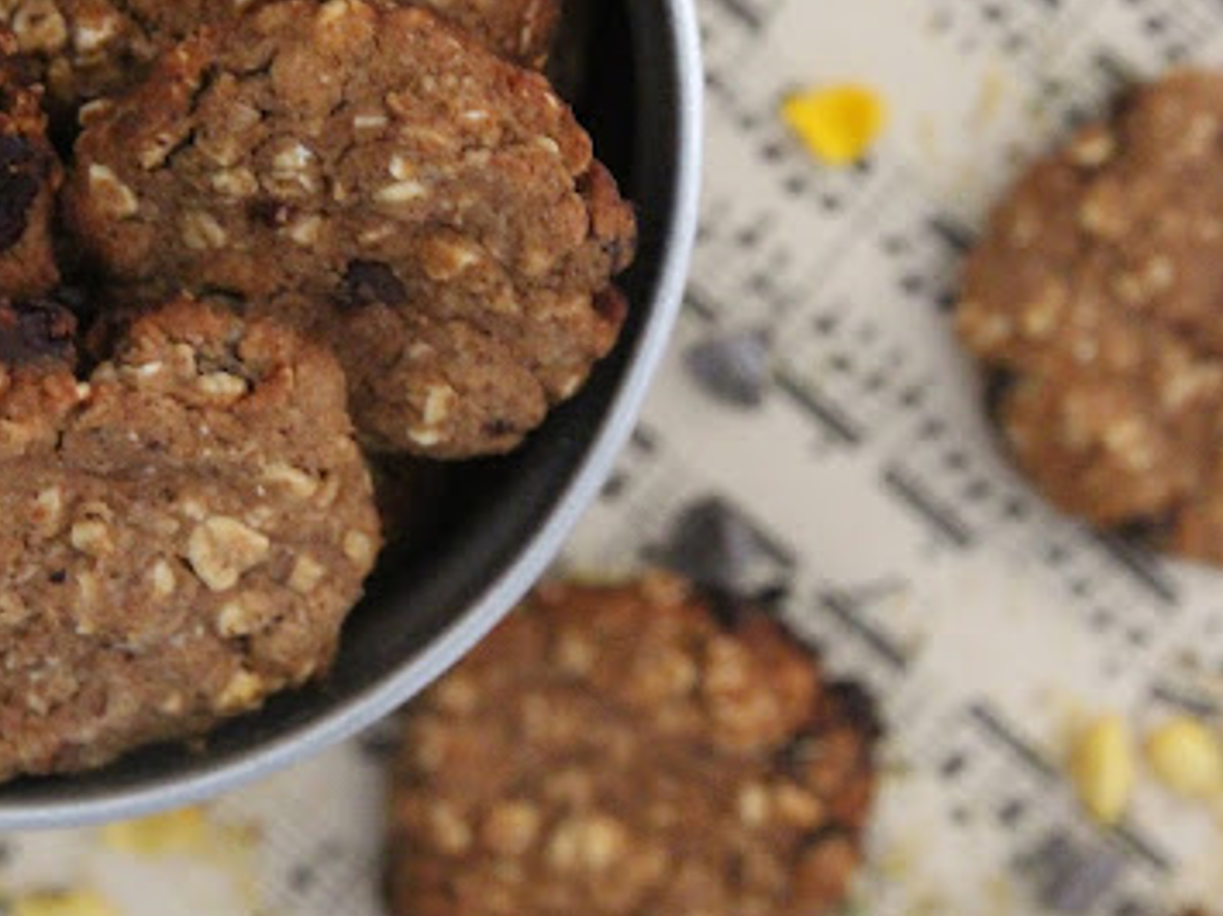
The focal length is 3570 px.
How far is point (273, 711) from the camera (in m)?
0.33
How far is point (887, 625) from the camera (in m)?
0.42
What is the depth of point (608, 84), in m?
0.34
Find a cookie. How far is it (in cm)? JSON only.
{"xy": [370, 211], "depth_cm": 31.3}
